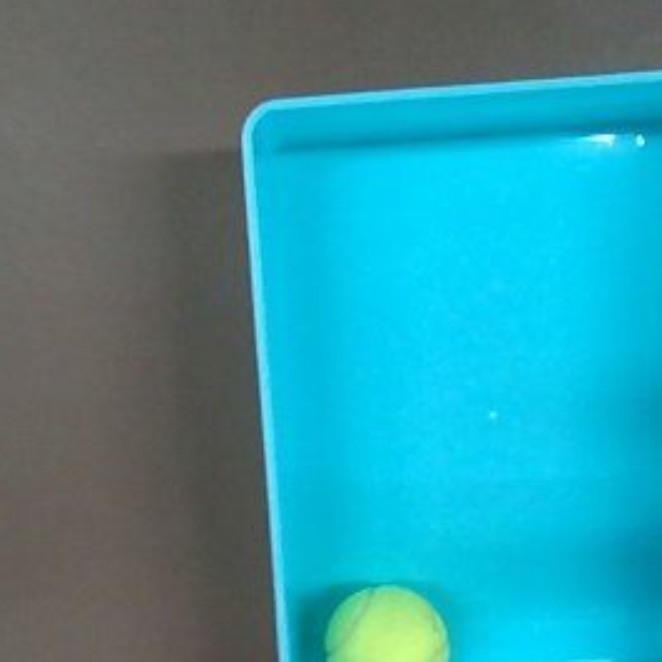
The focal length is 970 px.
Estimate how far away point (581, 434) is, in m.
0.521
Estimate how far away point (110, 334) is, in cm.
51.1
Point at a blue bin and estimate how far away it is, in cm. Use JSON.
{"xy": [536, 292], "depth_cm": 50.3}
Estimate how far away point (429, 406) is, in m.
0.519
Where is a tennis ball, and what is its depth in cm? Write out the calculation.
Location: (386, 640)
Edge pixels: (327, 648), (449, 648)
Apparent size = 449 − 327 = 122 px
Actual size ≈ 6.4 cm
Distance from the camera = focal length × actual size / apparent size = 970 × 6.4 / 122 = 50.9 cm
